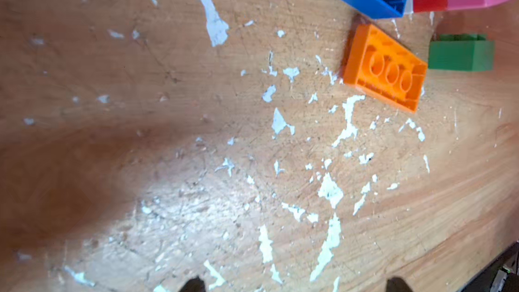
I'm about to grab the green brick. How wide is it (inches)? Digits only. Answer: 0.9
How much distance separates the camera from the green brick (inches)? Digits only. Answer: 8.3
